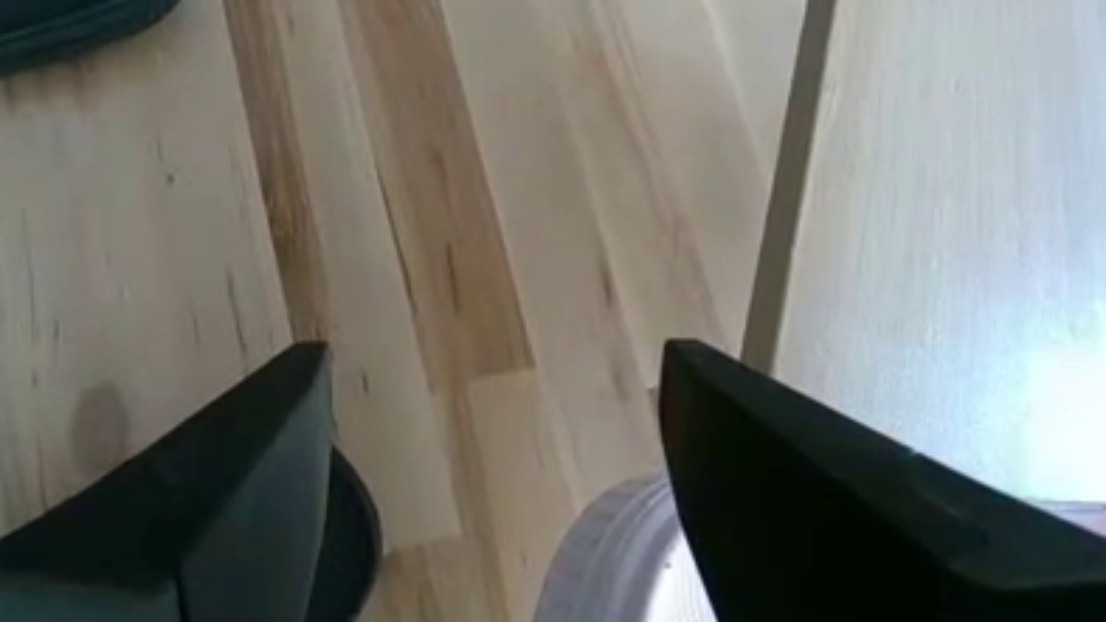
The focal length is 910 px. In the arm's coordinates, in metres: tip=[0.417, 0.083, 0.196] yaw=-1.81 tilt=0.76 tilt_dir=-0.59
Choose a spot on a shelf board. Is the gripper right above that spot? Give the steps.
Shelf board: at (1025, 136)
Where the gripper would land: (257, 484)
Gap right in the picture ~ 0.185 m
Gap up in the picture ~ 0.089 m
Picture right, in the arm's axes = (cos(yaw), sin(yaw)) = (cos(-1.81), sin(-1.81)) = (-0.237, -0.972)
Picture up, in the arm's axes = (-sin(yaw), cos(yaw)) = (0.972, -0.237)
Move = gap right * picture right + gap up * picture up = 0.185 * (-0.237, -0.972) + 0.089 * (0.972, -0.237) = (0.043, -0.201) m
New position = tip + move = (0.417, 0.083) + (0.043, -0.201) = (0.460, -0.118) m
Length of the move = sqrt(0.043**2 + (-0.201)**2) = 0.206 m
Lined up (within 0.02 m)? 0.206 >= 0.02, so no
